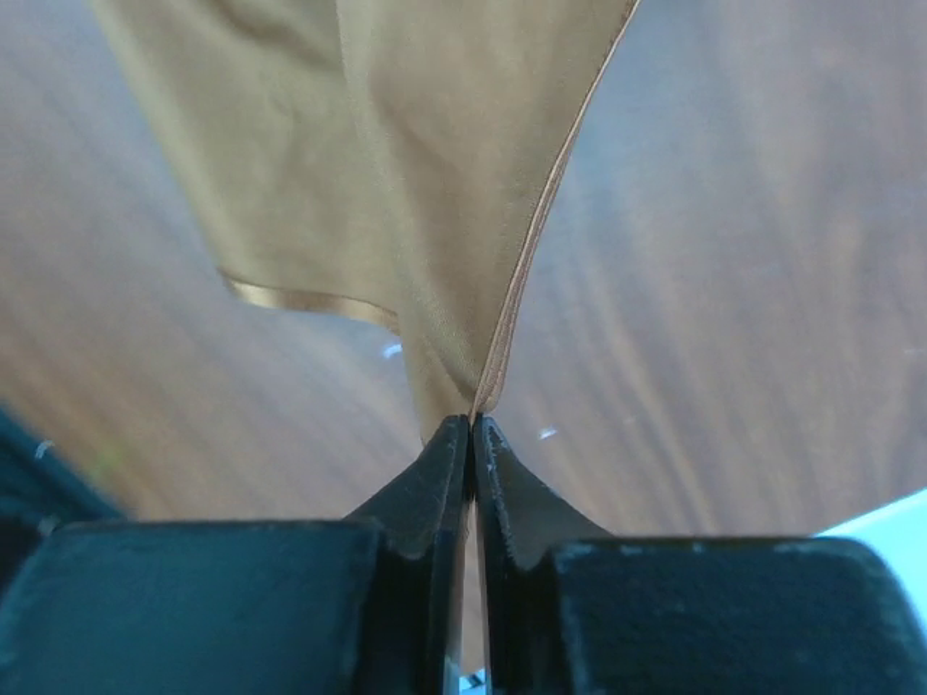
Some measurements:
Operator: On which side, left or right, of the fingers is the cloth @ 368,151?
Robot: left
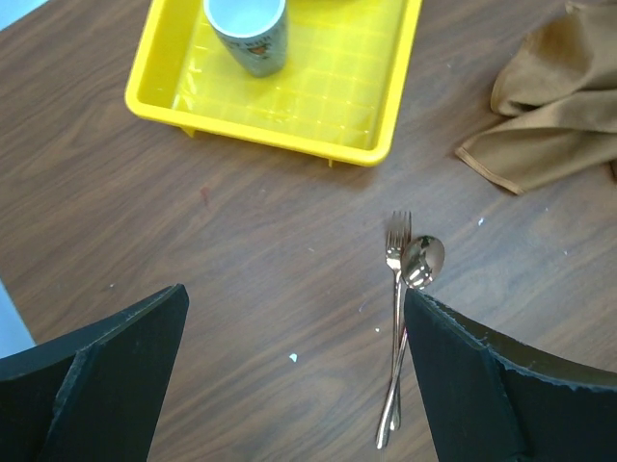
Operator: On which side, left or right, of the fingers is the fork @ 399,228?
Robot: right
